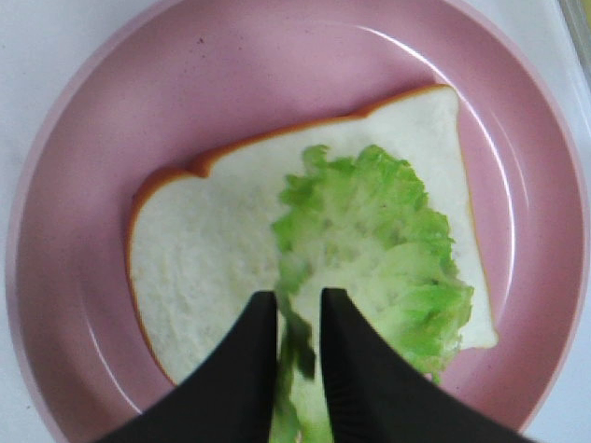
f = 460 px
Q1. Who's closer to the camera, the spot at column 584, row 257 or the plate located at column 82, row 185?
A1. It's the plate located at column 82, row 185.

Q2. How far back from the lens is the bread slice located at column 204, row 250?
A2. I'd estimate 15.3cm.

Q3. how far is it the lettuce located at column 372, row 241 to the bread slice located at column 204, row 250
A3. It comes to 5.8cm.

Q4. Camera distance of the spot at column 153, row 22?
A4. The depth is 13.7cm.

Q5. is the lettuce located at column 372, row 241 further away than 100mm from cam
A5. yes

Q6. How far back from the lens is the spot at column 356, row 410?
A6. It's 7.1cm away.

